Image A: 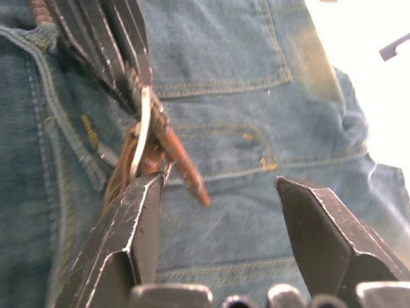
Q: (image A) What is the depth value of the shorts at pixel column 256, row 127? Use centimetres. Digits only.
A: 21.8
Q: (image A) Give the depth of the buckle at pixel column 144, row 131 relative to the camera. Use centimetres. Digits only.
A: 10.8
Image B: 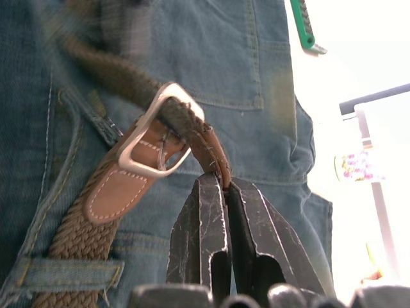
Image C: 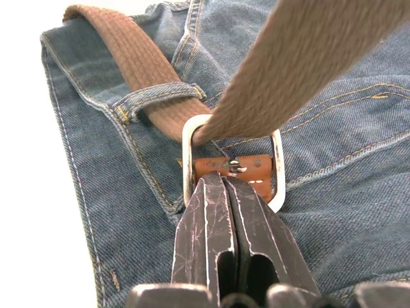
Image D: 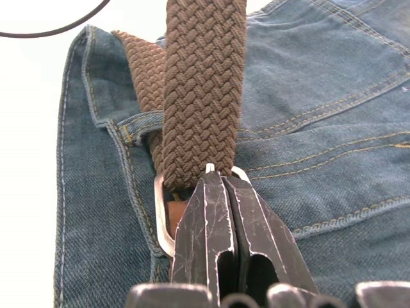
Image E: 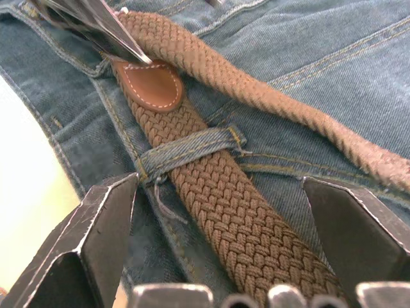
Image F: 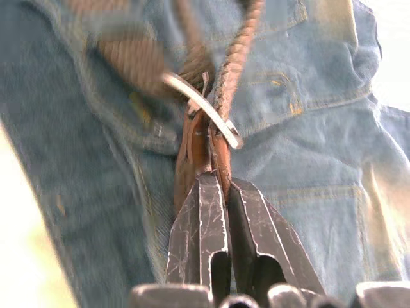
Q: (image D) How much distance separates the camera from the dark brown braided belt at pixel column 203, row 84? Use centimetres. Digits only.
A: 9.8
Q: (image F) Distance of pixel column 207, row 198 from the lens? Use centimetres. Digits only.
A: 7.4
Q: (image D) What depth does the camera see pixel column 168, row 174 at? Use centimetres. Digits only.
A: 10.3
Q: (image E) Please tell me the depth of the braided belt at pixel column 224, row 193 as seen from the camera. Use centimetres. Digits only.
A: 10.6
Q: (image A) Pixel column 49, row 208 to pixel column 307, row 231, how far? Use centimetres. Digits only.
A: 11.5
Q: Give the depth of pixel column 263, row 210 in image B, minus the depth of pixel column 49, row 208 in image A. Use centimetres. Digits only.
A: -4.7
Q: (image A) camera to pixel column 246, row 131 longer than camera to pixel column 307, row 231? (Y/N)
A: Y
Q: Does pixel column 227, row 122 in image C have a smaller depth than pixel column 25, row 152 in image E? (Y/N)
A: Y
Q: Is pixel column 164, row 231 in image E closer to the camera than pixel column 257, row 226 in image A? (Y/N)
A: Y
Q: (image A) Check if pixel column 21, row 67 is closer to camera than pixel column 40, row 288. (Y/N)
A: N
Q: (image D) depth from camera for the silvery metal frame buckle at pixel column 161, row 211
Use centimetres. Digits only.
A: 9.7
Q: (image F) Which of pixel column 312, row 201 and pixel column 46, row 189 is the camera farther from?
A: pixel column 312, row 201
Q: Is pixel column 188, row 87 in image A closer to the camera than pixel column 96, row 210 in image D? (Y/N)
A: N
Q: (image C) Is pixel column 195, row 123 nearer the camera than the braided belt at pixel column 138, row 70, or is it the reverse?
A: pixel column 195, row 123
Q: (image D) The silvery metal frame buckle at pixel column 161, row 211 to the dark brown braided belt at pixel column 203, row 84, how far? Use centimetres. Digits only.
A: 5.2
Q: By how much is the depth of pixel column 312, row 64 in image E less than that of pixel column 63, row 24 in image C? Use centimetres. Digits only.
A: 3.5
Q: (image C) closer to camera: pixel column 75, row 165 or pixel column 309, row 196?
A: pixel column 309, row 196
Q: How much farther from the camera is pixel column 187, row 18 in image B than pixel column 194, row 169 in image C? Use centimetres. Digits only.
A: 15.7
